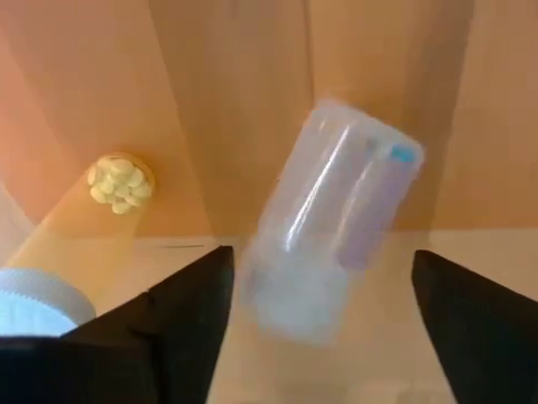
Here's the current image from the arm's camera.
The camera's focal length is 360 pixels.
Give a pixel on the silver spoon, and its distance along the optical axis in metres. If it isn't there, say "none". none
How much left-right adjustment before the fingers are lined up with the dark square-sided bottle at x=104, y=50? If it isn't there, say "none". none
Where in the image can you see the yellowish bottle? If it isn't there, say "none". x=59, y=269
